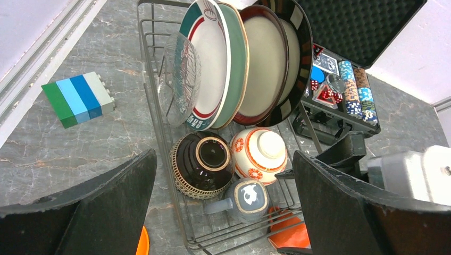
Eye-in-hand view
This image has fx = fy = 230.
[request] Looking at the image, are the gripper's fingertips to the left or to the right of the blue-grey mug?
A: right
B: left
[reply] B
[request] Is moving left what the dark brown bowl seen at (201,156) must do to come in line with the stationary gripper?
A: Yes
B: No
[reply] B
